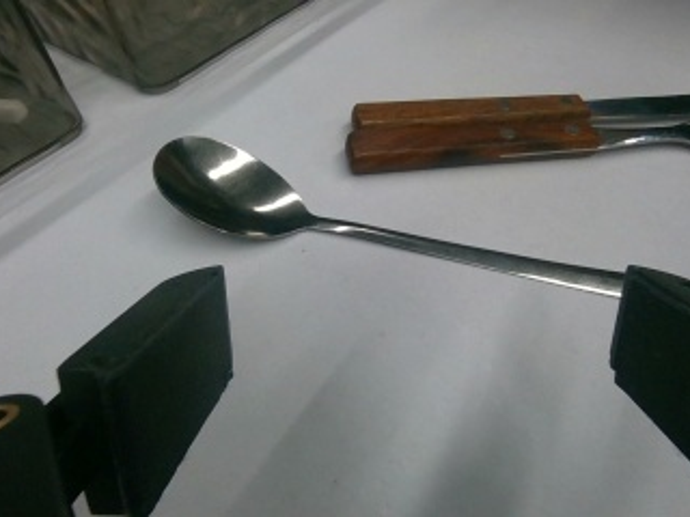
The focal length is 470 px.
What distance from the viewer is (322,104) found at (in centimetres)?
20.6

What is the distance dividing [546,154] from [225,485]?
0.163m

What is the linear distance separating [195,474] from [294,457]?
24mm

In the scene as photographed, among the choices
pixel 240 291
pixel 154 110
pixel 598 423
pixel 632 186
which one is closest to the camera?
pixel 598 423

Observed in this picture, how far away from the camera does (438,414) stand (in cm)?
12.4

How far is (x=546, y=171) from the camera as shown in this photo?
0.180 meters

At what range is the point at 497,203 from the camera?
170 mm

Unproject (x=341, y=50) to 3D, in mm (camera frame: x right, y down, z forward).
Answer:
(-1, -103, 232)

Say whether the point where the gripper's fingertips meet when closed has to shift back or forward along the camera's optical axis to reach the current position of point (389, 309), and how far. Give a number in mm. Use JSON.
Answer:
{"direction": "forward", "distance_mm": 32}

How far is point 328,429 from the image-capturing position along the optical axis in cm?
12.3

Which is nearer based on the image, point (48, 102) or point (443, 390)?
point (443, 390)

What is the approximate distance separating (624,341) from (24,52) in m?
0.201

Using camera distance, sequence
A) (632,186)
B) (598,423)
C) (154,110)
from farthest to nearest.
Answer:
(154,110)
(632,186)
(598,423)

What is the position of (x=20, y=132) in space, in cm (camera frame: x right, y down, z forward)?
(-11.6, -4.5, 17.7)

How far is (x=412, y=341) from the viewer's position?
137mm

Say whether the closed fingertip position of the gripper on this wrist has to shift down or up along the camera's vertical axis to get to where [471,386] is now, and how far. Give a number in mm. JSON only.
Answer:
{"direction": "down", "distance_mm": 28}

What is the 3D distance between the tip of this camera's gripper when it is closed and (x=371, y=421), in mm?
39

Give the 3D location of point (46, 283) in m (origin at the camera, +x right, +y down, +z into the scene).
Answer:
(-0.093, 0.008, 0.152)

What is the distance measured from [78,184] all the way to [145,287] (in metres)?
0.057

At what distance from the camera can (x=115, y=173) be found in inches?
7.13

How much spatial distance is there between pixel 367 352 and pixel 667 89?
200 millimetres

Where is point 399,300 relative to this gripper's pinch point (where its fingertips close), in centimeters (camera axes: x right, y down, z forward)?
(-0.1, 0.6, 3.3)

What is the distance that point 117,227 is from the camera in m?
0.165

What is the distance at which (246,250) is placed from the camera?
0.158 meters

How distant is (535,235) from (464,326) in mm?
47

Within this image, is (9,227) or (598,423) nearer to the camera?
(598,423)
